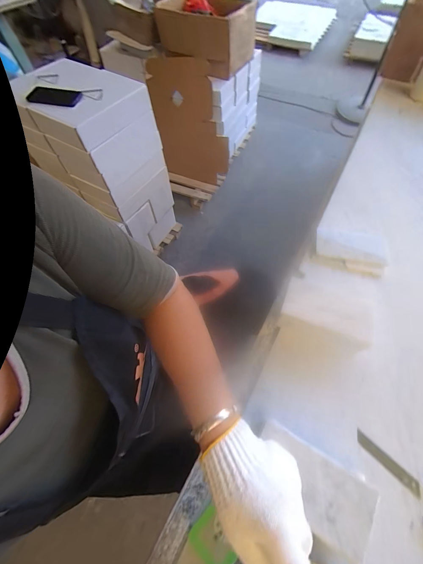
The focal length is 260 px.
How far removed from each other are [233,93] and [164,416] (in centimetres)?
153.7

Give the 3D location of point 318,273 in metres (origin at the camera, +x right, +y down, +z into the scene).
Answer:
(0.243, -0.021, 0.565)

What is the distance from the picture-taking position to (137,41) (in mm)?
1242

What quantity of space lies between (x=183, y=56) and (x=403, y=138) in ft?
3.390

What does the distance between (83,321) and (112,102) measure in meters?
0.838

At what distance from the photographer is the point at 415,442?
393 millimetres

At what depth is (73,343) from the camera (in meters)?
0.246

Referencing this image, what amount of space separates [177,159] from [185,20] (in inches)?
26.53

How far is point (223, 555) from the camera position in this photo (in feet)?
1.122

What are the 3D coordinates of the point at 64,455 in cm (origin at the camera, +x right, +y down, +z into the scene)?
(-14.3, 17.0, 26.7)

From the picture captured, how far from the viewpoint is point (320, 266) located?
568 mm

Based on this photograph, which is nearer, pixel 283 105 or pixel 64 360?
pixel 64 360

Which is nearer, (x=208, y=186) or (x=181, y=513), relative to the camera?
(x=181, y=513)

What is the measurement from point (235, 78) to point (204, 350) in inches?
60.69

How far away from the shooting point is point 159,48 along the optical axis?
1.190 meters

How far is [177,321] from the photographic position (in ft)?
1.090

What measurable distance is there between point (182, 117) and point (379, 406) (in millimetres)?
1539

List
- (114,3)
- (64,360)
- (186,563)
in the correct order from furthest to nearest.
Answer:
(114,3) → (186,563) → (64,360)

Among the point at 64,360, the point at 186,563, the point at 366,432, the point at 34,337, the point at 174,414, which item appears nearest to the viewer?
the point at 34,337

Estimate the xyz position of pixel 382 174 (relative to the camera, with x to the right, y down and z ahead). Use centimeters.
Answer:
(47.0, -29.5, 66.5)

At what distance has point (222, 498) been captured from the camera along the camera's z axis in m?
0.240

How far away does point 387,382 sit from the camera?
0.432 metres

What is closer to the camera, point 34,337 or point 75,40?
point 34,337
